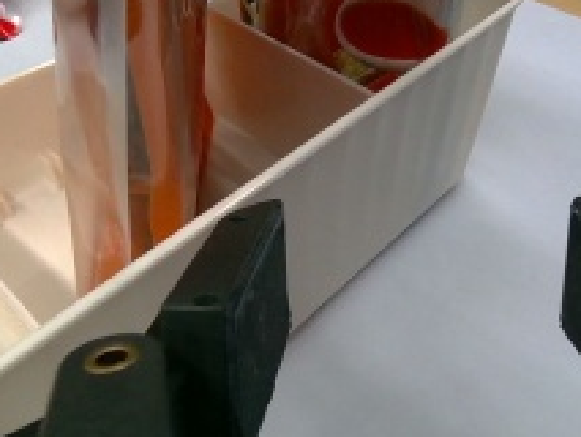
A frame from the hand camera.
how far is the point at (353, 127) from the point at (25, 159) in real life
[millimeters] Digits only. 156
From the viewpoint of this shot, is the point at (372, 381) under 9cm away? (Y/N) N
